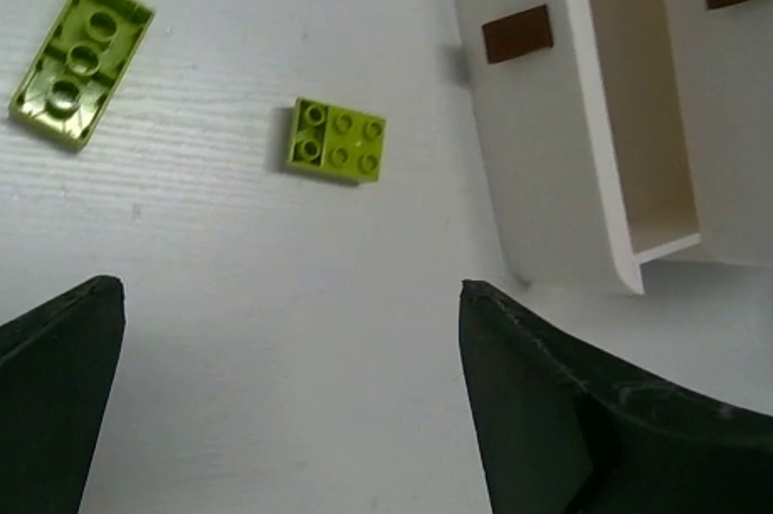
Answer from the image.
Input: So how far away from us is the small yellow-green studded plastic brick at (x=336, y=141) in this picture? (Unit: centimetres) A rough figure will do. Answer in a sentence.
Output: The picture puts the small yellow-green studded plastic brick at (x=336, y=141) at a depth of 31cm.
Input: Which way to the small yellow-green studded plastic brick at (x=336, y=141) from the tool tip, left or right? Answer in a sentence.
Output: To reach the small yellow-green studded plastic brick at (x=336, y=141), the hand has to go right.
Input: How far off is the green lego at (x=68, y=86) from whoever took this picture? (Unit: centimetres) A rough figure will do. Answer in a sentence.
Output: The camera is separated from the green lego at (x=68, y=86) by 26cm.
Input: Give the lateral move that would center the gripper on the green lego at (x=68, y=86). (Unit: centimetres) A rough figure will do. Answer in a sentence.
Output: The side-to-side move that centers the gripper on the green lego at (x=68, y=86) is 9cm left.
